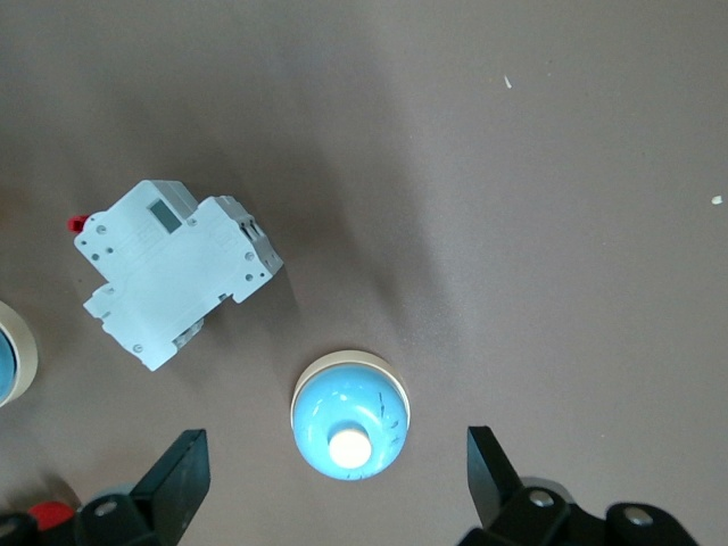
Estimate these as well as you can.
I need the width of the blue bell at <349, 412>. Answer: 6.0 cm.
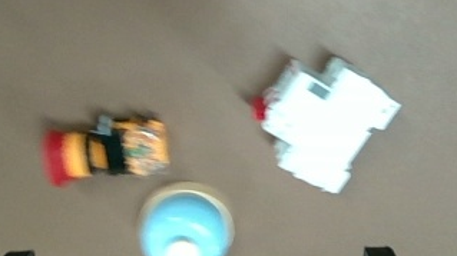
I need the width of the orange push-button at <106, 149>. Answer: 4.0 cm.
